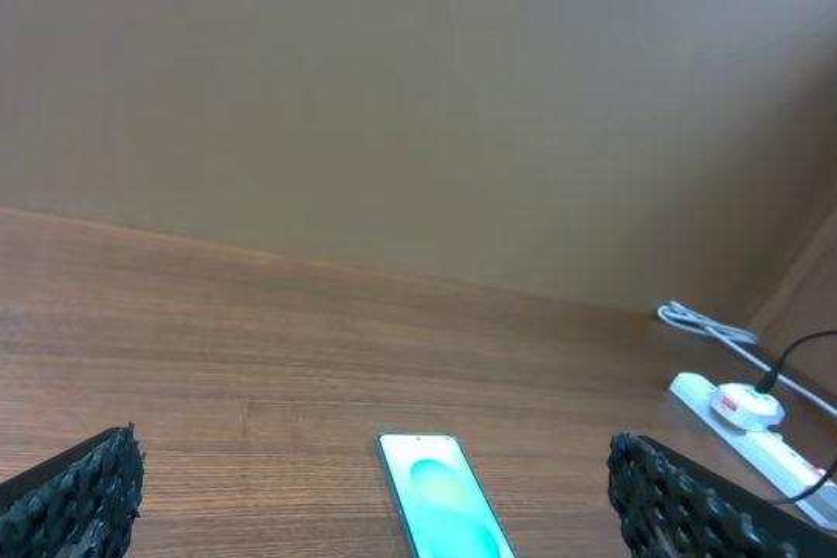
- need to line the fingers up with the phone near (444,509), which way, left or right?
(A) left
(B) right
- (B)
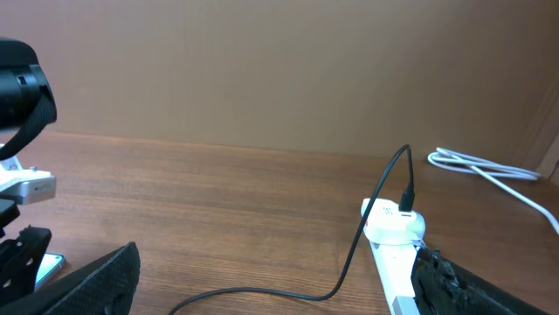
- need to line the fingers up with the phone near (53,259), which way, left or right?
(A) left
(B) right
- (A)
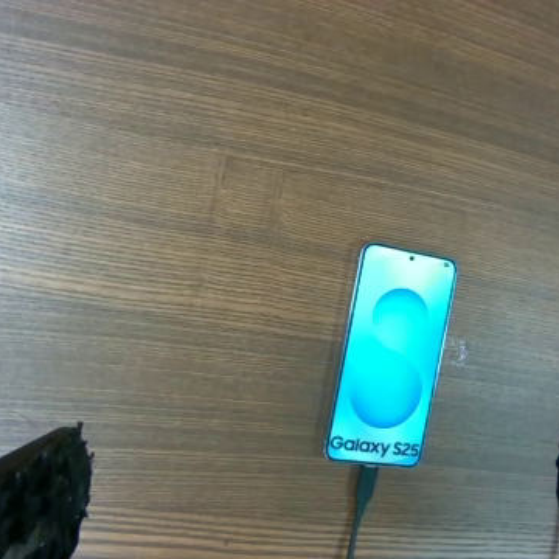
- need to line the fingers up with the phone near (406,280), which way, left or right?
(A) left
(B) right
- (B)
